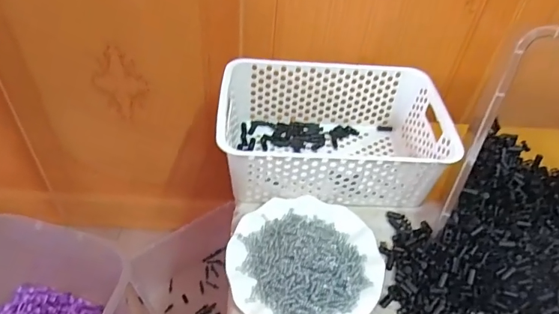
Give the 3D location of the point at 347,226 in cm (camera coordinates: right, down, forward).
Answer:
(8.8, 9.1, 54.8)

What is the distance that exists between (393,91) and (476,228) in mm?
257

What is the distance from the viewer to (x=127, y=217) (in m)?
1.134

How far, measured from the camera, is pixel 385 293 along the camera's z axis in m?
0.501

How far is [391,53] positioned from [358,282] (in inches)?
16.78

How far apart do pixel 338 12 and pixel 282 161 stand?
0.310 metres

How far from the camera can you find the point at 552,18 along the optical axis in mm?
681

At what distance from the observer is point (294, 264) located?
1.569ft

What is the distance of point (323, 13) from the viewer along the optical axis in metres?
0.681

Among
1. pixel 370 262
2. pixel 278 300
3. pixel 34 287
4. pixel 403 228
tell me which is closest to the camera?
pixel 278 300

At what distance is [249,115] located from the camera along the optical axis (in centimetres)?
68.7

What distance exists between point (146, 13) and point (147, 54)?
77 mm

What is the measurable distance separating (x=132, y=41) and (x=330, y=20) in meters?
0.344

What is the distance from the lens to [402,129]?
688 millimetres

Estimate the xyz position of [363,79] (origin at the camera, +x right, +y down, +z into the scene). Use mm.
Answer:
(132, -121, 659)

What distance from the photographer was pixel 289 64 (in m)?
0.641

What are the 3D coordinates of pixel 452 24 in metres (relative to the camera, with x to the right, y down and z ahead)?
(0.287, -0.219, 0.693)

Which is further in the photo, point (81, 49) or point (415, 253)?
point (81, 49)

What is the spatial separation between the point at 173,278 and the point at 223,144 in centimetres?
60.0

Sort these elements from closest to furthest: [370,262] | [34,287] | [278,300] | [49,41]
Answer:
[278,300]
[370,262]
[49,41]
[34,287]

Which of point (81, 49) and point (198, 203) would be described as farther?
point (198, 203)

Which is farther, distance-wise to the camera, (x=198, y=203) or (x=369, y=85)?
(x=198, y=203)

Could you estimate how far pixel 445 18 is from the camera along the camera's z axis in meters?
0.687
